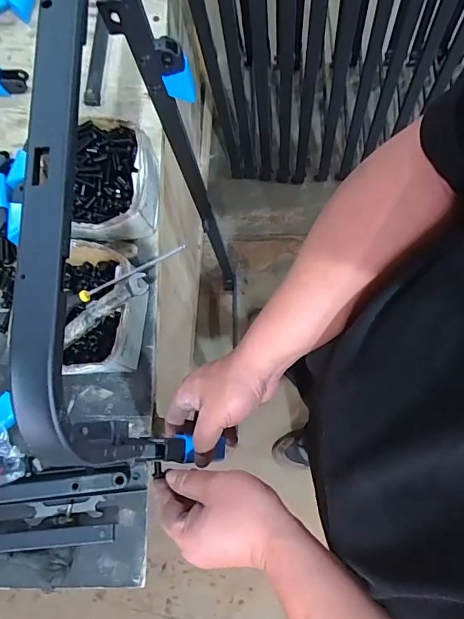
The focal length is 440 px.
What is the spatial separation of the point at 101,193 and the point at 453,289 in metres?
0.495

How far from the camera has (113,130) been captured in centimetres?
63.2

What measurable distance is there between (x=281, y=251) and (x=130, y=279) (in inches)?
38.99

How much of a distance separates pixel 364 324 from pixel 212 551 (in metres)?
0.226

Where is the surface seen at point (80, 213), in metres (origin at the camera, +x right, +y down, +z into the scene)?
(-0.202, -0.128, 0.602)

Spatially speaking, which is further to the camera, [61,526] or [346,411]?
[61,526]

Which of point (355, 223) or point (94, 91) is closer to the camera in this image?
point (355, 223)

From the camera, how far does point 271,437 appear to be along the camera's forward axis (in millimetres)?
1280

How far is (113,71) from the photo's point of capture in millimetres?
731

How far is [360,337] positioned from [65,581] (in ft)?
1.587

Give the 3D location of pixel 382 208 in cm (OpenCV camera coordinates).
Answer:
(11.7, -7.8, 34.2)

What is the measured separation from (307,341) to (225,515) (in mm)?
169

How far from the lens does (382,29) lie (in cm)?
106.1

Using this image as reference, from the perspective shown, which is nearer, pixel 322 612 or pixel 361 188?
pixel 322 612

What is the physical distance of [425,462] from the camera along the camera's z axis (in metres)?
0.241

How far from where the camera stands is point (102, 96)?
2.431 feet

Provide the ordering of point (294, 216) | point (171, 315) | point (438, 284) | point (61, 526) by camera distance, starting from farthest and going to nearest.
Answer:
point (294, 216), point (171, 315), point (61, 526), point (438, 284)

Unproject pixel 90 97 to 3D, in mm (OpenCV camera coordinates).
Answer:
(-223, -332, 719)

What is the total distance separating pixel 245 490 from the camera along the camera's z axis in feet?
1.205

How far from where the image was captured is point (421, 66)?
1.150 metres

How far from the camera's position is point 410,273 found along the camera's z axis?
32.1 cm

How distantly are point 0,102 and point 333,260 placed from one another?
65.6cm

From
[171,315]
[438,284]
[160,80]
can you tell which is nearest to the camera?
[438,284]
